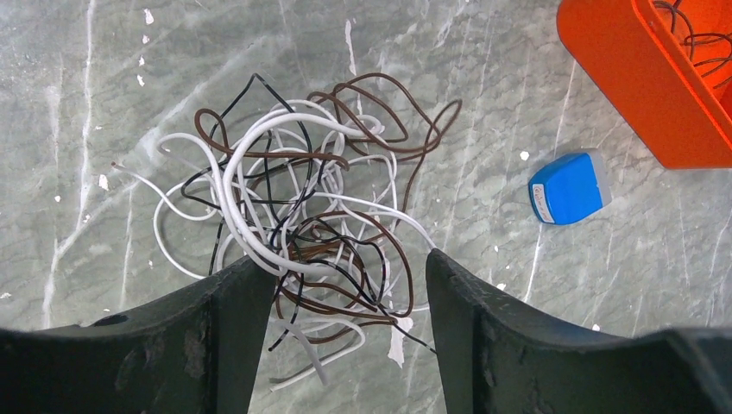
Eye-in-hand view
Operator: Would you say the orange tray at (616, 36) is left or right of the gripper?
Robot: Looks like right.
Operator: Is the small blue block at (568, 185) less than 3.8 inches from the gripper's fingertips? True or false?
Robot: False
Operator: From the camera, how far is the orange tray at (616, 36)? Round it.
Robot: 9 inches, roughly.
